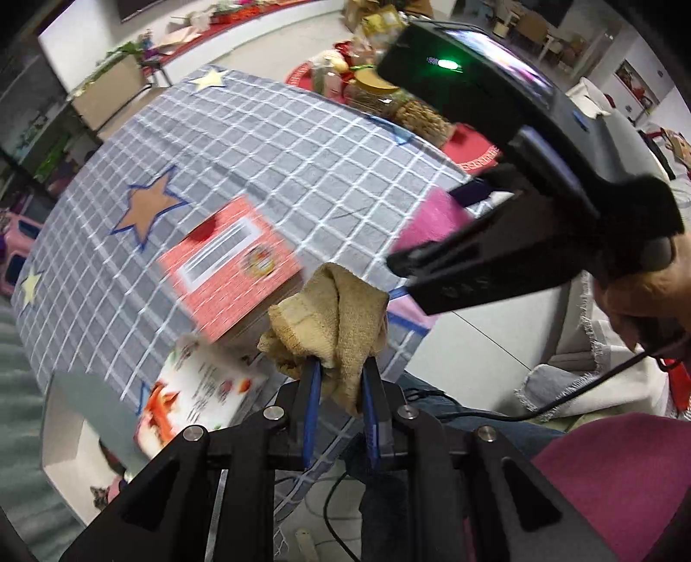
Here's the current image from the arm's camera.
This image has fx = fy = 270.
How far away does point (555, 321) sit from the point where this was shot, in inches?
36.0 inches.
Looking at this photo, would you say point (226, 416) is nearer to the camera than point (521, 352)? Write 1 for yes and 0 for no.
1
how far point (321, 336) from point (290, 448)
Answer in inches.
2.1 inches.
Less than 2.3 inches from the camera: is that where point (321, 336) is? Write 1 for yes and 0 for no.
0
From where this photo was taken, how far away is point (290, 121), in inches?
15.0 inches.
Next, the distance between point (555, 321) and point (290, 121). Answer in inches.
50.2 inches.
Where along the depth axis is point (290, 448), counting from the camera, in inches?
2.7 inches.
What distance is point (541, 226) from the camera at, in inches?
2.7 inches.
